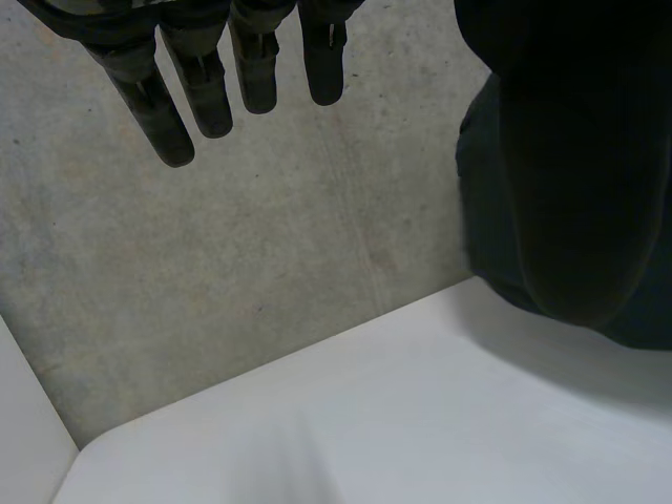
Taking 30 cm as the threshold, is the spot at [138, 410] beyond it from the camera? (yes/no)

yes

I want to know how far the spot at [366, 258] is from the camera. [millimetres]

762 mm

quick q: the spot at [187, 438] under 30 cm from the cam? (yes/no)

no

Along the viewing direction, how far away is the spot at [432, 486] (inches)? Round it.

16 in

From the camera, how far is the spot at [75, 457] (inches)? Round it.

25 in

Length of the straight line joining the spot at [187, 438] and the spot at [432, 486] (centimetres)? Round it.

37 cm

